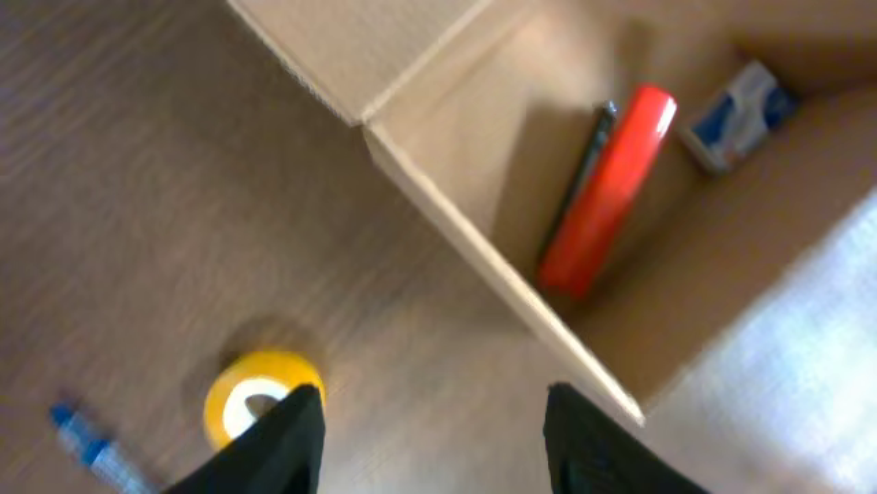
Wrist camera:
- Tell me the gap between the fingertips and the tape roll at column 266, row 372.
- Something like 15.1 centimetres.
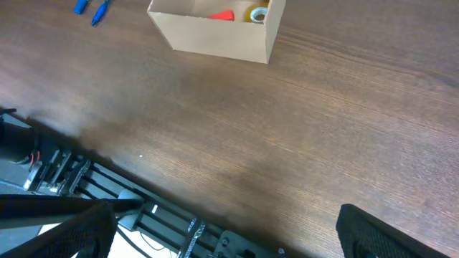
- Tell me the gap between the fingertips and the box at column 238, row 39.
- Something like 31.4 centimetres.
